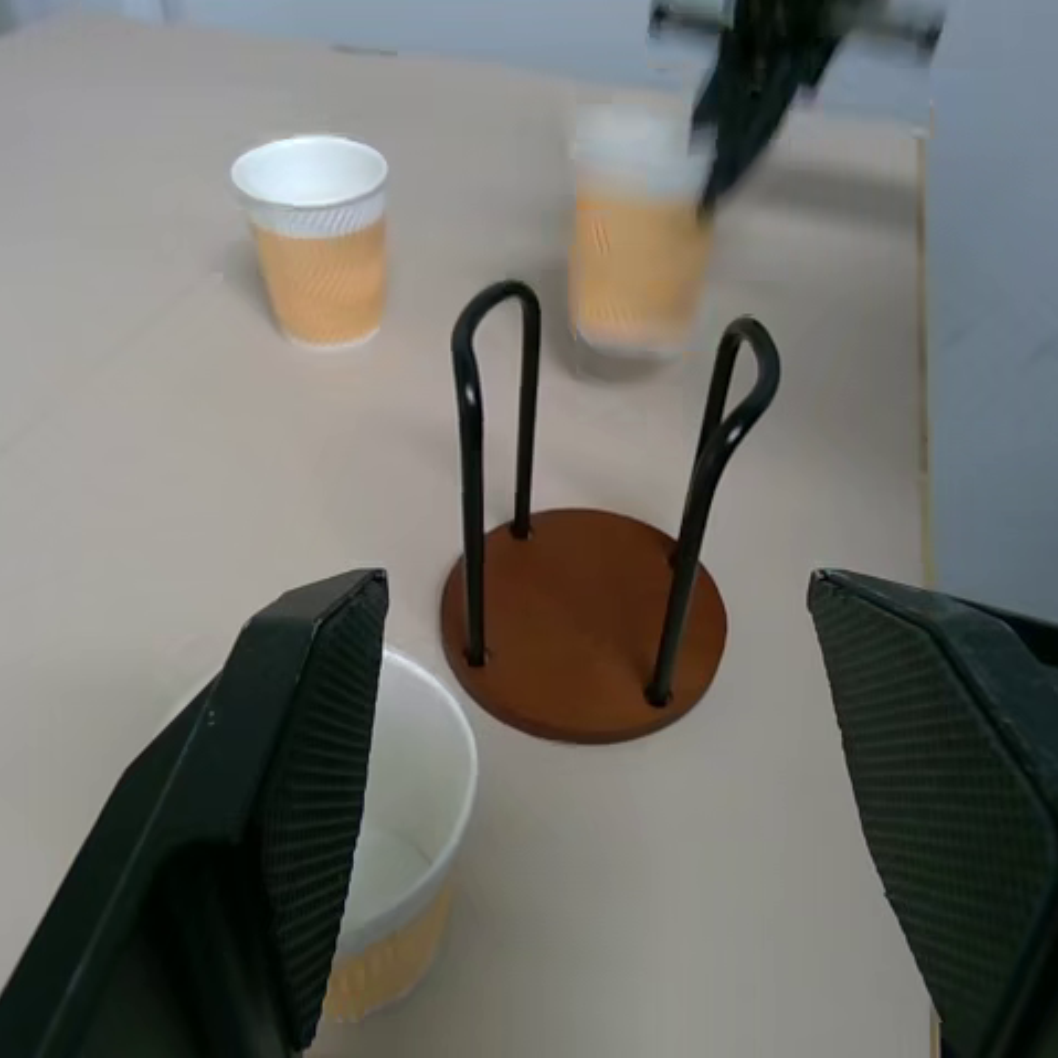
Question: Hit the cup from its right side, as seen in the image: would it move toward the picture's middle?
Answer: No

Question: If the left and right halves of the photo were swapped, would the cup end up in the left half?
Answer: No

